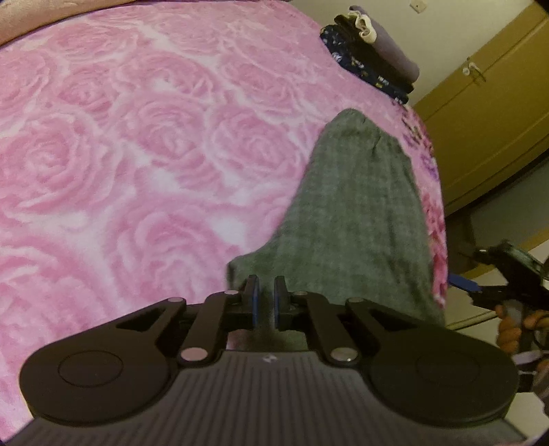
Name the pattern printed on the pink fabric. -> Roses
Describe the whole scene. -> A grey-green piece of cloth lies spread on a pink floral bed, with a small pile of dark and grey fabric further back. Wooden furniture with metal handles stands to the right, where a hand is also visible. A black gripper spans the bottom of the view.
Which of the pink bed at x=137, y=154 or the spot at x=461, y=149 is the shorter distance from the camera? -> The pink bed at x=137, y=154.
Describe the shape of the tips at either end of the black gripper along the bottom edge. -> Rounded
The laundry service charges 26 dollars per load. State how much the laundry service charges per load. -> The laundry service charges 26 dollars per load.
